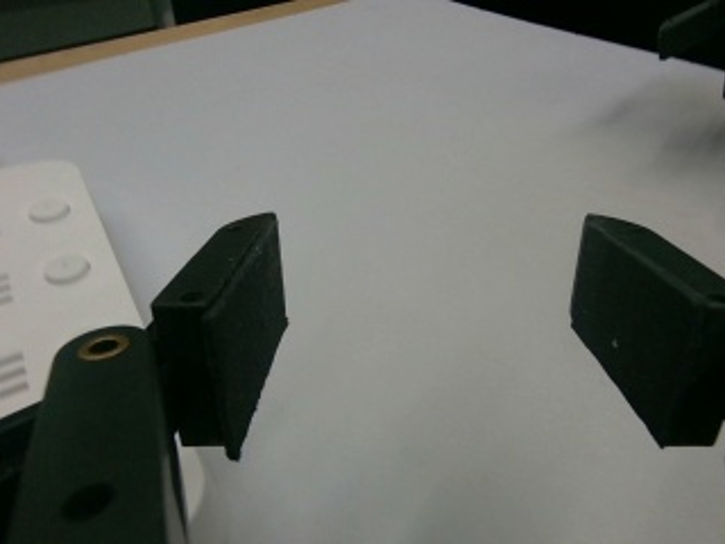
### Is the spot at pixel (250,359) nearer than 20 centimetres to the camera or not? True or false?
true

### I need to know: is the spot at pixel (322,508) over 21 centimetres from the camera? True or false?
false

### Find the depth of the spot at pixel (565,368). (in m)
0.199 metres

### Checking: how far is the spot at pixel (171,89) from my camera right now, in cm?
39.8 centimetres

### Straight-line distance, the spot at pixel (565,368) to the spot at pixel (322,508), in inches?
4.4 inches

